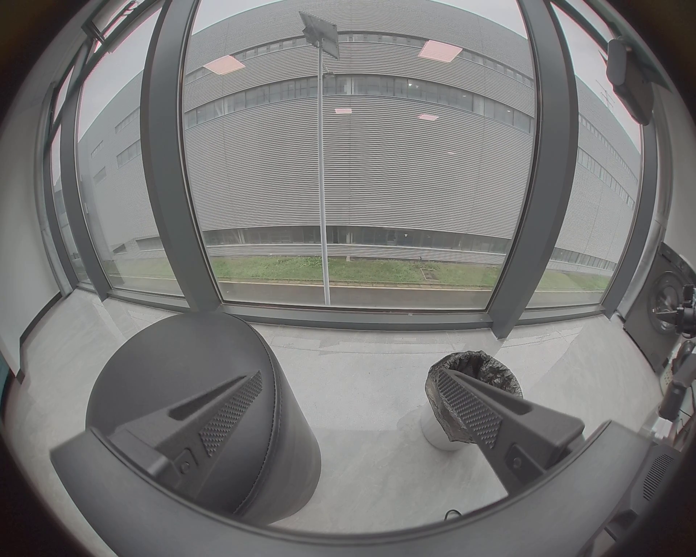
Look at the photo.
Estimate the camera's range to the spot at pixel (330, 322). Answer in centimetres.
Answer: 80.6 cm
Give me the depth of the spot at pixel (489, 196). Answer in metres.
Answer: 0.585 m
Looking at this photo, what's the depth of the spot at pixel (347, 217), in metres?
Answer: 0.665 m
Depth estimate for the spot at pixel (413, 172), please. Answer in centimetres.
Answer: 57.0 cm
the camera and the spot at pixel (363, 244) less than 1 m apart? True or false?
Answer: true
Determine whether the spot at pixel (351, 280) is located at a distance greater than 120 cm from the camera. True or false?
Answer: false
